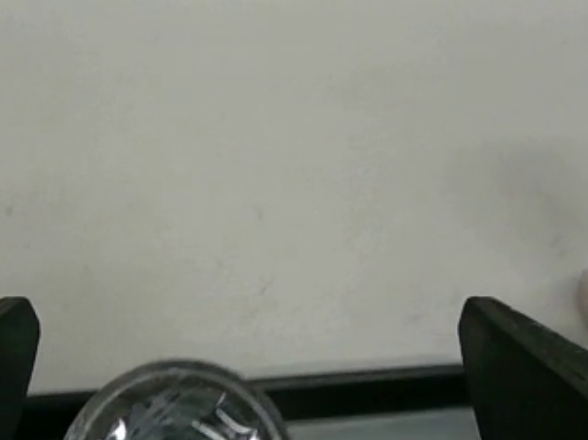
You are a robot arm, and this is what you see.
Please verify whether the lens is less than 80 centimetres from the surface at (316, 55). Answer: yes
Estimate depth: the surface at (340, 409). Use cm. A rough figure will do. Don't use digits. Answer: thirty-four centimetres
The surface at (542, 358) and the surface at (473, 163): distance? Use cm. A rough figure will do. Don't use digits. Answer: thirty-four centimetres
